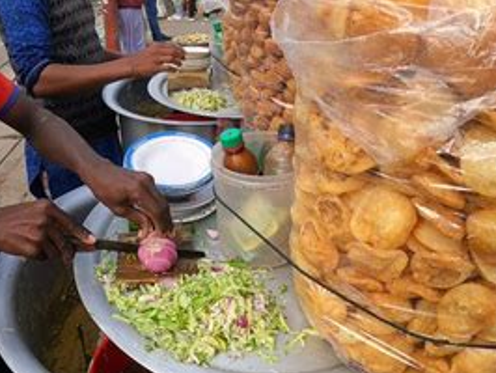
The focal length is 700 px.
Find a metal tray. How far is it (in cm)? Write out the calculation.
Pixel: (170, 103)
Edges: (148, 88), (241, 112)
Span in the image = sqrt((241 - 148)**2 + (112 - 88)**2) = 96 px
Actual span ~ 28.4 cm
Depth = focal length * actual span / span in the image = 700 * 28.4 / 96 = 207.1 cm
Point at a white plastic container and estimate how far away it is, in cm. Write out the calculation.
Pixel: (254, 206)
Edges: (243, 133), (261, 265)
Span in the image = sqrt((261 - 243)**2 + (265 - 133)**2) = 133 px
Actual span ~ 21.9 cm
Depth = focal length * actual span / span in the image = 700 * 21.9 / 133 = 115.3 cm
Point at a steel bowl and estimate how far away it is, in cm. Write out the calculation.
Pixel: (148, 114)
Edges: (103, 96), (213, 137)
Span in the image = sqrt((213 - 103)**2 + (137 - 96)**2) = 117 px
Actual span ~ 34.1 cm
Depth = focal length * actual span / span in the image = 700 * 34.1 / 117 = 204.0 cm
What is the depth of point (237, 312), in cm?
108.5
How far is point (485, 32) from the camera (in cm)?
84.0
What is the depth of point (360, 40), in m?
0.89
